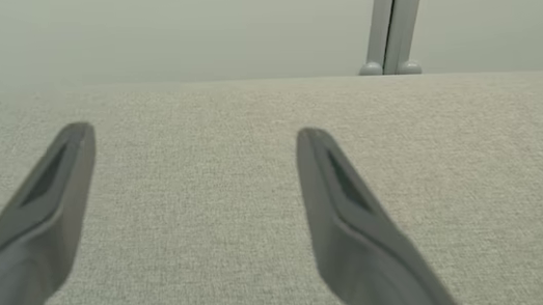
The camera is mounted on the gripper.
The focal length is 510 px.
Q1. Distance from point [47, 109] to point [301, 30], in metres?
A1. 0.523

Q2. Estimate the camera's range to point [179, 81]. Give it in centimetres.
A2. 89.0

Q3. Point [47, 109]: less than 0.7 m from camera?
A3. Yep

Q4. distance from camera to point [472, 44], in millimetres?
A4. 933

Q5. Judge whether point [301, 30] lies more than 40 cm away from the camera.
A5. Yep

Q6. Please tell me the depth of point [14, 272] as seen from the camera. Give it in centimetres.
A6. 6.8

